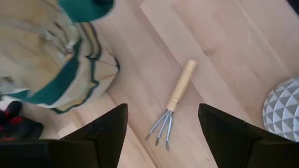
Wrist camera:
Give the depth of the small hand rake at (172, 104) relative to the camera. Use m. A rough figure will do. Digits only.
0.25
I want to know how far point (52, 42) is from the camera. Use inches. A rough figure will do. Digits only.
5
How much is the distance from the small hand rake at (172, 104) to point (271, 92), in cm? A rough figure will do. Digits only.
16
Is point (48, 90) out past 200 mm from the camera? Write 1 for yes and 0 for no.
0
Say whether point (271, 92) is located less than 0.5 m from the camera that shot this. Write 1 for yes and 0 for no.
1
